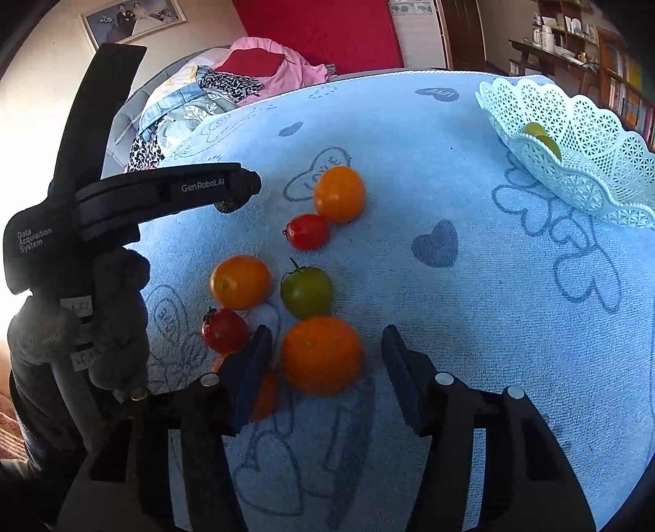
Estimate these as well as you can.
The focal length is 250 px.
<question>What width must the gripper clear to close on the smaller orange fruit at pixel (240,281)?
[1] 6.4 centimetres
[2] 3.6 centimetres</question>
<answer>[2]</answer>
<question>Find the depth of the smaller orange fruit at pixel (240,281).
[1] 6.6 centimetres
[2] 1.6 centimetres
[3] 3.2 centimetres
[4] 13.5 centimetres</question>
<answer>[4]</answer>
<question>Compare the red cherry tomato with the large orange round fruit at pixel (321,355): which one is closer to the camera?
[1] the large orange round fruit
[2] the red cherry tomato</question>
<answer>[1]</answer>
